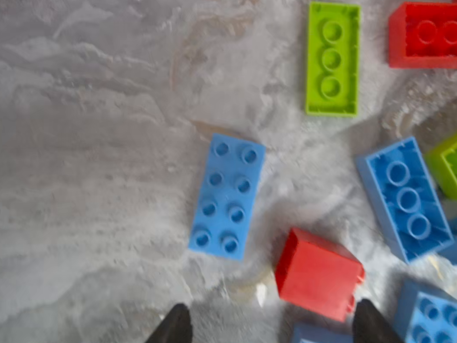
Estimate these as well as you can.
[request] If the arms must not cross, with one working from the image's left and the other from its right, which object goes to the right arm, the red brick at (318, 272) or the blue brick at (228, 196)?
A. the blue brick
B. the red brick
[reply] B.
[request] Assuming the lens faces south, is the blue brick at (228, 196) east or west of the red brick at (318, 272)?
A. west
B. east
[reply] B.
